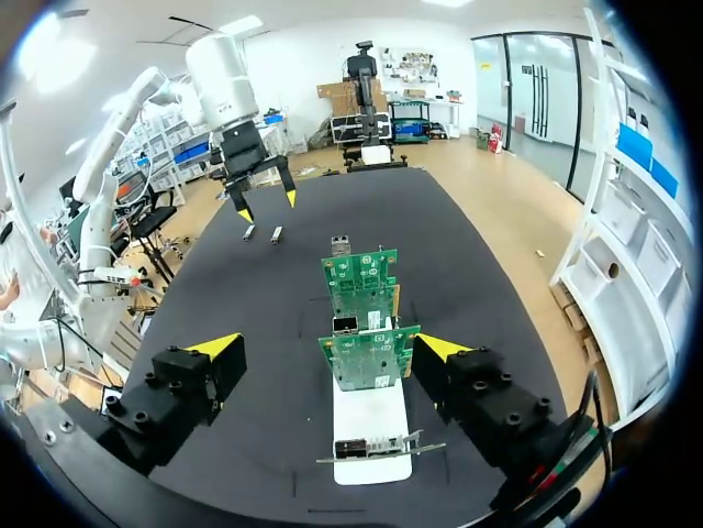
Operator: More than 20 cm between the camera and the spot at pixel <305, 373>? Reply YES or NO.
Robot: YES.
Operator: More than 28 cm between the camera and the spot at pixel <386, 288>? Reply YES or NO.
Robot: NO.
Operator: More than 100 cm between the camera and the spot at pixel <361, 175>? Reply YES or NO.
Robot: NO.
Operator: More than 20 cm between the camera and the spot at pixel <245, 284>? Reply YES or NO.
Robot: YES.
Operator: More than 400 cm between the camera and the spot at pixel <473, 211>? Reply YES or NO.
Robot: NO.
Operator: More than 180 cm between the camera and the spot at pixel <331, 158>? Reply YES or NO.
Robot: YES.
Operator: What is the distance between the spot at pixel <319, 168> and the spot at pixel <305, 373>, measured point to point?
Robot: ~278.5 cm.
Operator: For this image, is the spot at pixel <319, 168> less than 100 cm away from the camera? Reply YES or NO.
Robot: NO.
